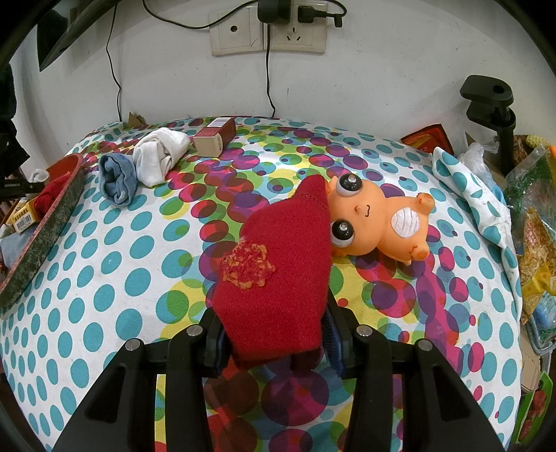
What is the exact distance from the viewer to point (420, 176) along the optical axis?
0.212 m

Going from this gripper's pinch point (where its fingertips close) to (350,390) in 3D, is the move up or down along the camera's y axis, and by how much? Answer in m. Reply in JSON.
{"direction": "down", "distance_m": 0.048}

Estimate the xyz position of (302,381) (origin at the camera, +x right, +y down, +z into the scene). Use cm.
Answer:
(1.4, 7.8, 9.5)

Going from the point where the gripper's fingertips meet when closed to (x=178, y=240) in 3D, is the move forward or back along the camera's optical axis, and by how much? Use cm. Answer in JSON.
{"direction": "forward", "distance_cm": 2.9}

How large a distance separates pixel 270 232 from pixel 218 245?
0.072 meters

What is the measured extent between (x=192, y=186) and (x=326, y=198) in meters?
0.145

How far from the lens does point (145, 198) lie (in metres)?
0.195

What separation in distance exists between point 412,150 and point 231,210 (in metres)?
0.274

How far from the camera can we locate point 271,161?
22.4 cm

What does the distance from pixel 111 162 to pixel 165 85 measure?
9.75 inches

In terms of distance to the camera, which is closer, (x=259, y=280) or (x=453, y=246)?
(x=259, y=280)

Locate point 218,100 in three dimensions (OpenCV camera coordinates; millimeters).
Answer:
(-98, -229, 300)

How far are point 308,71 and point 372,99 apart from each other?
0.098 m

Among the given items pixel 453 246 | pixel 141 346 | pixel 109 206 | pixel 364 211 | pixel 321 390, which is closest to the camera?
pixel 141 346

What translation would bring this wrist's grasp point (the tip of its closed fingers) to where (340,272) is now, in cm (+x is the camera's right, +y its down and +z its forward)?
(4.2, -1.2, 0.8)

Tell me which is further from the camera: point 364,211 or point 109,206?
point 109,206

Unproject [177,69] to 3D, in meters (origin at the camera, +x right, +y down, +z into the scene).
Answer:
(-0.173, -0.291, 0.259)

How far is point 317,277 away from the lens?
87mm

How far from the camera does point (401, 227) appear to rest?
0.114m

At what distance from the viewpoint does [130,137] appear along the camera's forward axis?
1.049 ft

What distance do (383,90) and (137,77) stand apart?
45.1 cm

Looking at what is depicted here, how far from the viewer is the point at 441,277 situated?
0.128 meters

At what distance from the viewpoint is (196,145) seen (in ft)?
0.739

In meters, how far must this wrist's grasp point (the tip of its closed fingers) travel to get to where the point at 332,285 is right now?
0.035

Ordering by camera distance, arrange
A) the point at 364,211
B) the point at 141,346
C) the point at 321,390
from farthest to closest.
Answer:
the point at 364,211
the point at 321,390
the point at 141,346

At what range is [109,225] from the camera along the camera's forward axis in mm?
172

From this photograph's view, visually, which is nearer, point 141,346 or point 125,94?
point 141,346
